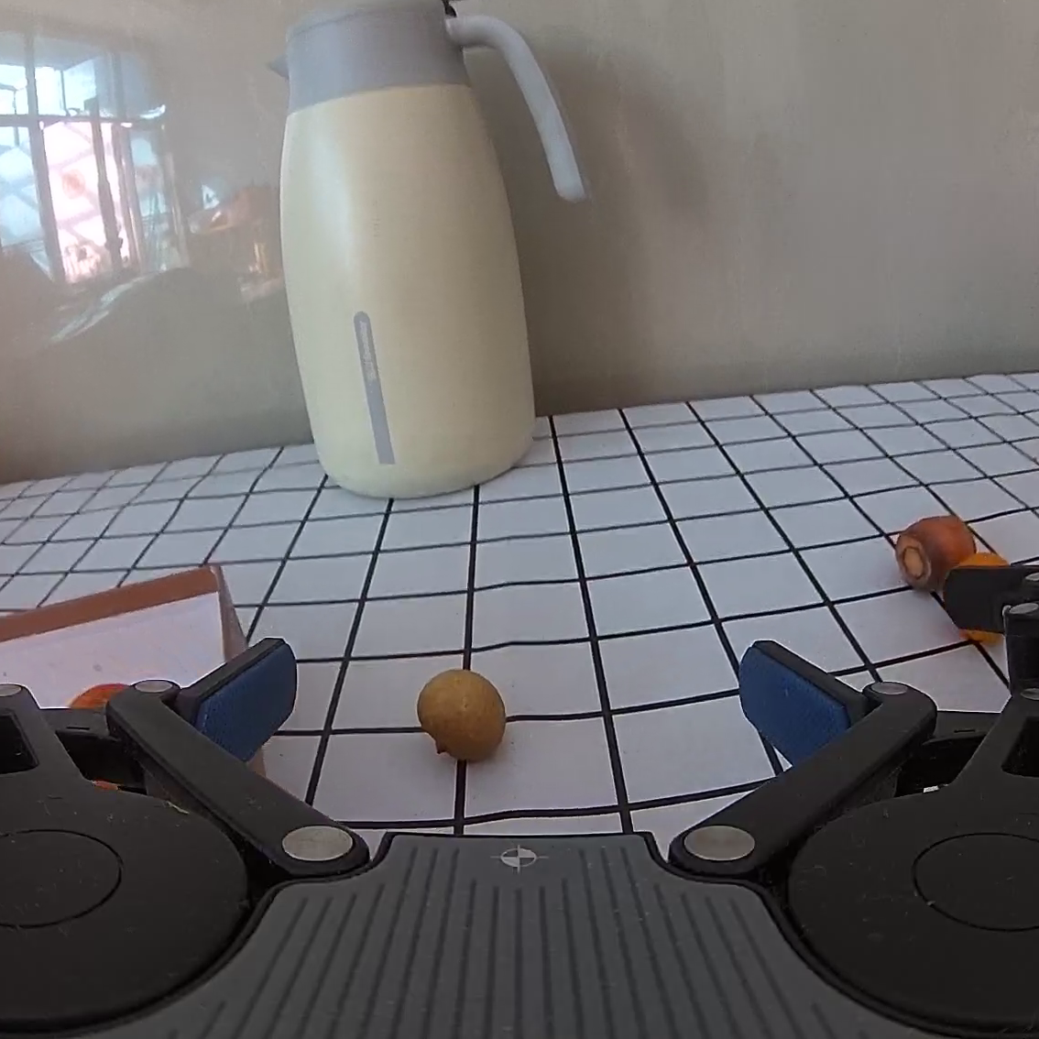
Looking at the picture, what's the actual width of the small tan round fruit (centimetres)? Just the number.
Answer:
2.5
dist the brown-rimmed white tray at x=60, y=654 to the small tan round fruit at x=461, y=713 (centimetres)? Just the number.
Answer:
16.1
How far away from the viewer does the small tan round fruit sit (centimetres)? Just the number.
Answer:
19.4
